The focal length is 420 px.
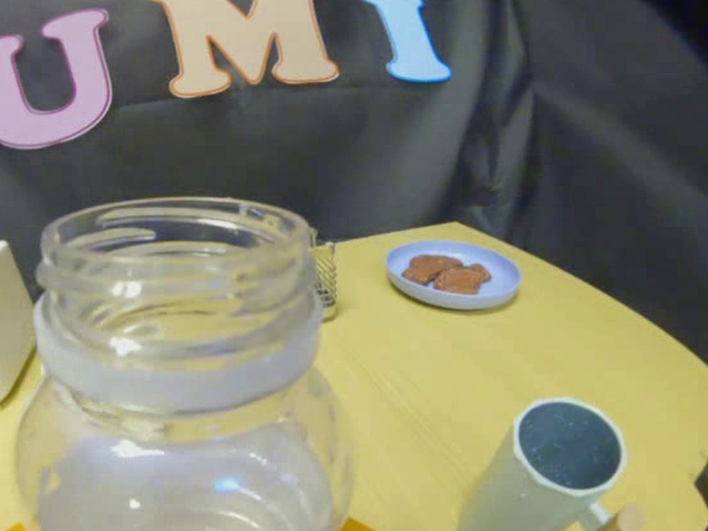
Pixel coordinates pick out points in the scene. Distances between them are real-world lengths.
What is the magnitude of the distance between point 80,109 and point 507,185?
0.954m

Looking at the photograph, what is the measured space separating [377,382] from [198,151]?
0.584m

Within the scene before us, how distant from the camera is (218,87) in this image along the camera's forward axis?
27.41 inches

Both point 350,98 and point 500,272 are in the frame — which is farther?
point 350,98

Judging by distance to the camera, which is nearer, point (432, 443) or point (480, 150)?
point (432, 443)

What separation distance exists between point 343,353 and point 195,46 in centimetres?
66.0

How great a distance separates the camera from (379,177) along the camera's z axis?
2.933ft

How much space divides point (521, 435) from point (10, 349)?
504mm

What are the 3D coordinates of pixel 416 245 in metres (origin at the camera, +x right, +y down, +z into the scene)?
(0.104, -0.039, 0.690)

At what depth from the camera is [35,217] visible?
2.043ft

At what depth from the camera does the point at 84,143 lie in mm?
627

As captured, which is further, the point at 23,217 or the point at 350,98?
the point at 350,98

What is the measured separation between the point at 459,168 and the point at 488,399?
0.721 meters

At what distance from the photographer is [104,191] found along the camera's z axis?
2.213ft

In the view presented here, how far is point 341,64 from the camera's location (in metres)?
0.789

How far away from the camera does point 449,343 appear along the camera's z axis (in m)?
0.471

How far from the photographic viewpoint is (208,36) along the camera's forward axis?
0.650 metres

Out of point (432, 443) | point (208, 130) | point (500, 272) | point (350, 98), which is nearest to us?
point (432, 443)

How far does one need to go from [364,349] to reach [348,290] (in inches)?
6.16

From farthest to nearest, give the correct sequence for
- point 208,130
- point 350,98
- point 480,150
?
point 480,150 > point 350,98 > point 208,130

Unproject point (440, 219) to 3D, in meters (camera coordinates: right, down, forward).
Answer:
(0.208, -0.124, 0.976)

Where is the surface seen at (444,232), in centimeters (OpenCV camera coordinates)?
(19.1, -8.0, 86.1)

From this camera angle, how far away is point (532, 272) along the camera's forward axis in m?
0.678
